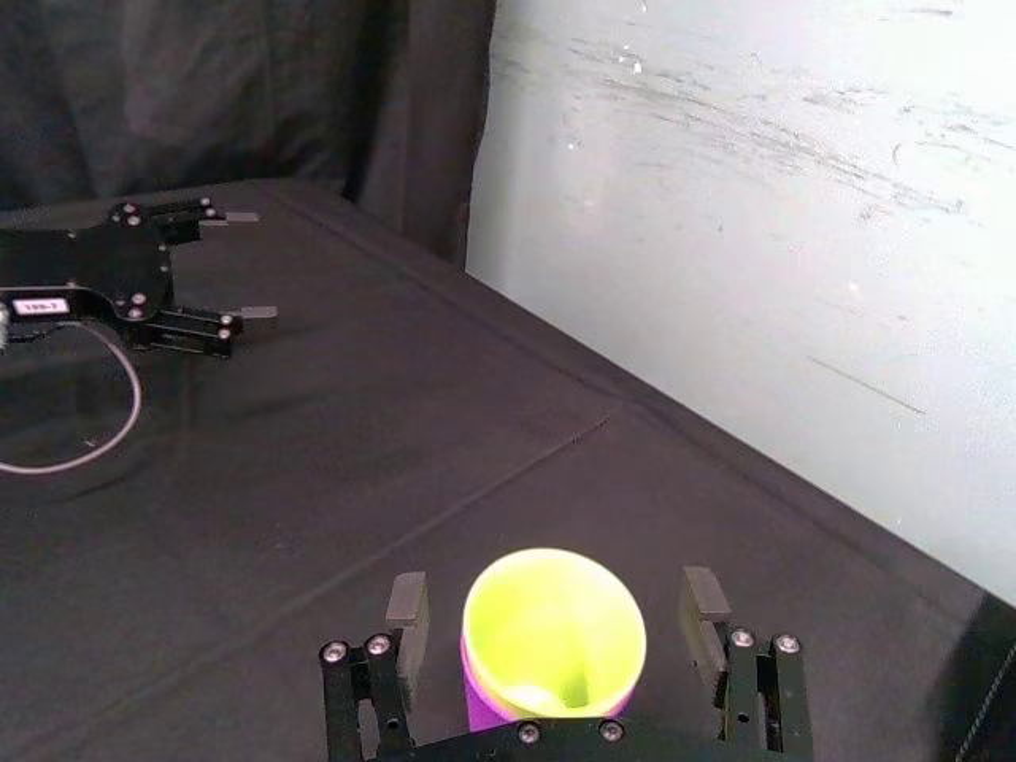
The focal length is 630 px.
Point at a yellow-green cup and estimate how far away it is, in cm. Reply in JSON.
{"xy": [551, 626], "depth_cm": 24.2}
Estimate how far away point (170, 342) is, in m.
0.33
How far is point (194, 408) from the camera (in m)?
0.42
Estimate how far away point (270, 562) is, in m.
0.33
